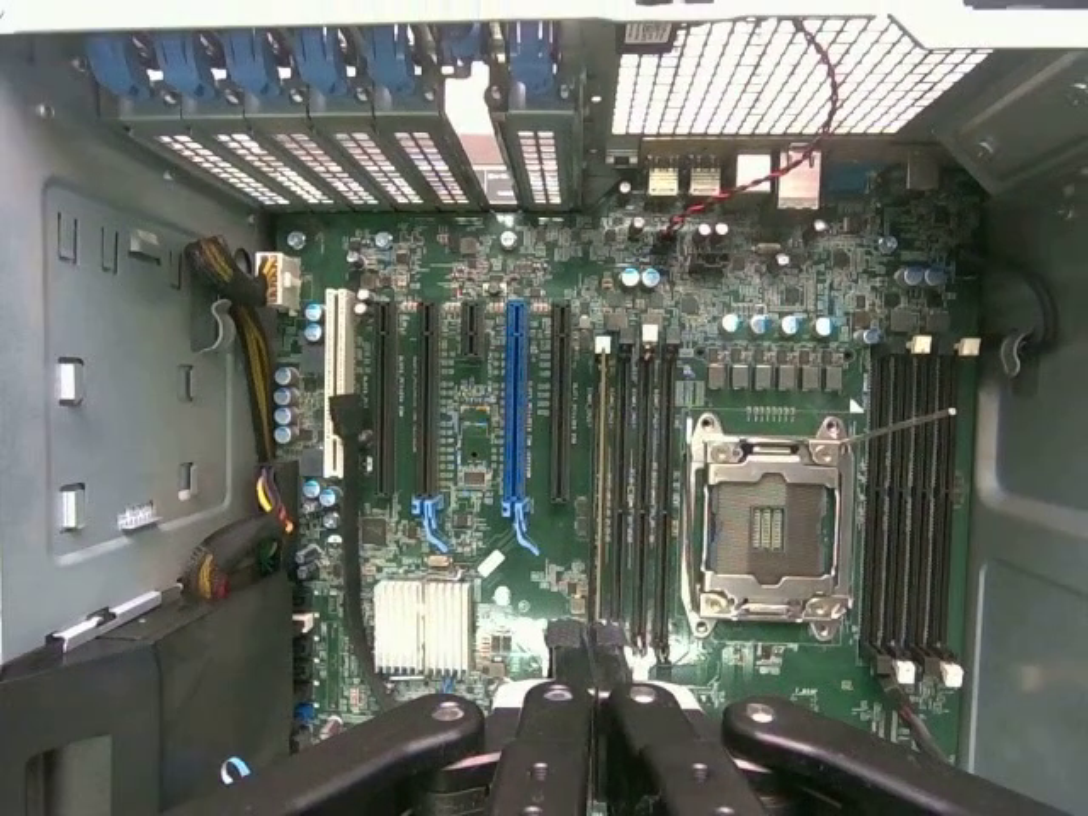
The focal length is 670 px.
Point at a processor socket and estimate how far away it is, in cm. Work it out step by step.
Position in the image: (772, 497)
Edge pixels: (767, 621), (772, 437)
Size in the image = √((772 - 767)² + (621 - 437)²) = 184 px
Physical size ≈ 8.3 cm
Distance from the camera = focal length × physical size / size in the image = 670 × 8.3 / 184 = 30.2 cm
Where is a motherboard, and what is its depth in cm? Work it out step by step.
Position in the image: (685, 434)
Edge pixels: (279, 445), (969, 462)
Size in the image = √((969 - 279)² + (462 - 445)²) = 690 px
Physical size ≈ 31.8 cm
Distance from the camera = focal length × physical size / size in the image = 670 × 31.8 / 690 = 30.9 cm
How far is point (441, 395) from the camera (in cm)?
31.3
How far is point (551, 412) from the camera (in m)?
0.30
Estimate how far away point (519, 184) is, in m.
0.27
